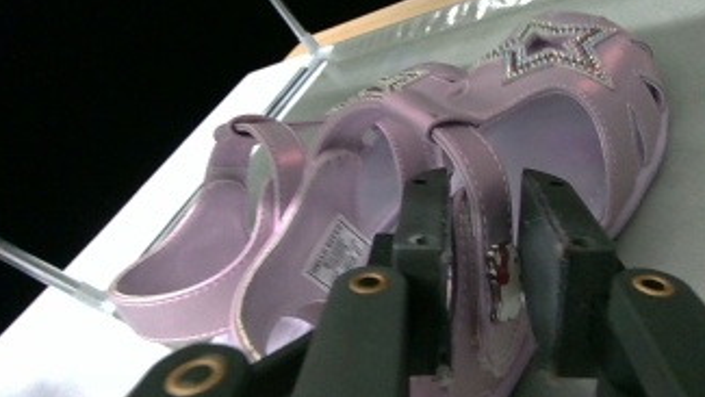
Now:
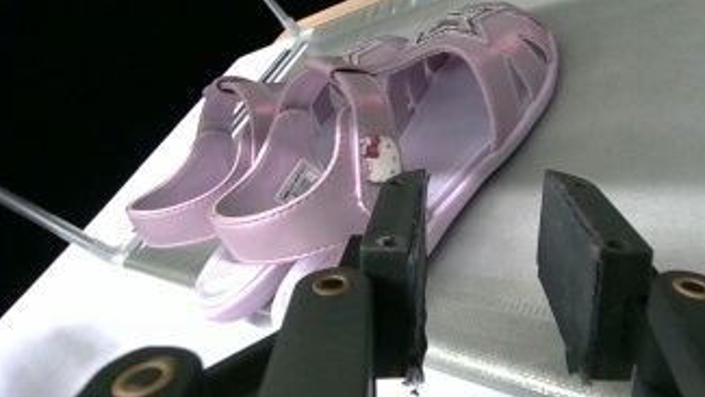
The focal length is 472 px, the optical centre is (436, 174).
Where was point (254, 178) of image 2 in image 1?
[280, 253]
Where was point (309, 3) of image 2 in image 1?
[324, 15]
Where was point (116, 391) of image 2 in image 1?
on the gripper
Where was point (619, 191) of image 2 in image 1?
out of view
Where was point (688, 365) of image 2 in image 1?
on the gripper
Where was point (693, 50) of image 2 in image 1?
out of view
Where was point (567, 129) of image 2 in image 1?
[687, 199]
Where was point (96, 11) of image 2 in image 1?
[100, 19]
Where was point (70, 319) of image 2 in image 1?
[50, 375]
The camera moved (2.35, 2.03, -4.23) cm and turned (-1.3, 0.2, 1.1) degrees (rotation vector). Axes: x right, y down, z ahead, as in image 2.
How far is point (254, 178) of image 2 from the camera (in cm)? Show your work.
Same point in image 1: (280, 253)
Lens distortion: small
Corrected for the turn = (280, 253) rotated by (1.3, -0.2, -1.1) degrees = (280, 245)
Shift in y = 245 - 178 = 67 px
Pixels from centre = 245 - 174 = 71 px
Depth = (focal length * move down - pixels from centre * move ahead) / shift = (472 * 2.03 - 71 * (-4.23)) / 67 = (958.16 - (-300.33)) / 67 = 1258.49 / 67 = 18.8 cm
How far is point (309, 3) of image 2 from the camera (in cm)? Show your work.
Same point in image 1: (324, 15)
Lens distortion: small
Corrected for the turn = (324, 15) rotated by (1.3, -0.2, -1.1) degrees = (318, 5)
Shift in x = 318 - 309 = 9 px, too small to triangulate
Depth by eye ≈ 131.5 cm
